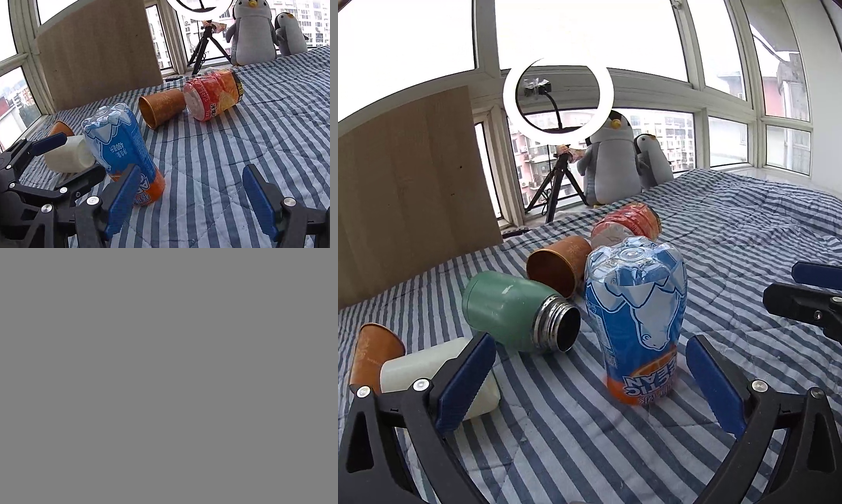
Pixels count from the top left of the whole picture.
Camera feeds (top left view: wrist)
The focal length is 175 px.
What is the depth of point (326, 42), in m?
0.653
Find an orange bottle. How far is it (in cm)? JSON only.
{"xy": [212, 96], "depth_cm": 30.4}
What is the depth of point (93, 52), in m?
0.561
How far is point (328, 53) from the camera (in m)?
0.462
